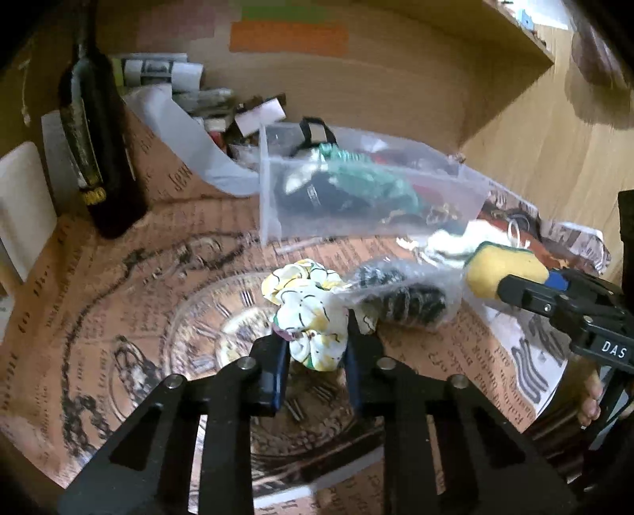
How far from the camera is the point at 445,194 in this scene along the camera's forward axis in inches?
8.42

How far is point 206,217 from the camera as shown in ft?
0.769

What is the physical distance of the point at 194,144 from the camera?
0.256m

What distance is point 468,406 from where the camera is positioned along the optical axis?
0.172 feet

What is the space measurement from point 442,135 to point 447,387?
0.572m

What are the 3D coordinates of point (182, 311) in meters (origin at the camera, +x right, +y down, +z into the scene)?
(-0.088, 0.037, 0.140)

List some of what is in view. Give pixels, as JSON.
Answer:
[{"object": "yellow-and-white patterned cloth", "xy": [307, 313]}, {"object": "dark wine bottle", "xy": [99, 159]}]

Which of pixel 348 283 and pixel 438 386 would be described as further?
pixel 348 283

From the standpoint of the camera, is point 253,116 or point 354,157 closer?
point 354,157

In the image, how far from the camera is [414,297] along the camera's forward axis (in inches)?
4.79

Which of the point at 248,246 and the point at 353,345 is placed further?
the point at 248,246

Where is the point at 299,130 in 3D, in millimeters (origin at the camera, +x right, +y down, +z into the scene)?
(-22, -161, 285)

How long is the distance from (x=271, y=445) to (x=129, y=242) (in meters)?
0.220

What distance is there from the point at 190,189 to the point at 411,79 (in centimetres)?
45.4

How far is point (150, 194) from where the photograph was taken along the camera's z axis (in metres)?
0.237

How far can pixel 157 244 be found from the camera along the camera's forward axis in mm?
192

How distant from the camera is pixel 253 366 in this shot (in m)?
0.076

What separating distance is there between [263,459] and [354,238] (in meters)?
0.197
